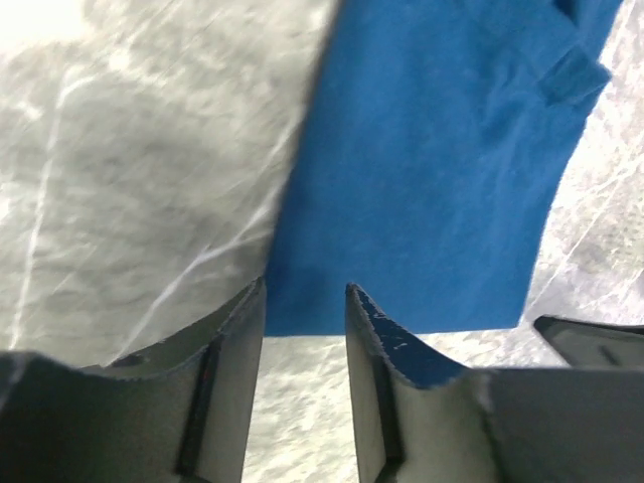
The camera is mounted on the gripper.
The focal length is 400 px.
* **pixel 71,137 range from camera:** 12.5 centimeters
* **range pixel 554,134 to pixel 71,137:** 28.1 centimeters
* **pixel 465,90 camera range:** 20.4 centimeters
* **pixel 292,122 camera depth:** 16.7 centimeters
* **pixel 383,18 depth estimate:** 16.6 centimeters
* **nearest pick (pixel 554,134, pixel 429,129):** pixel 429,129
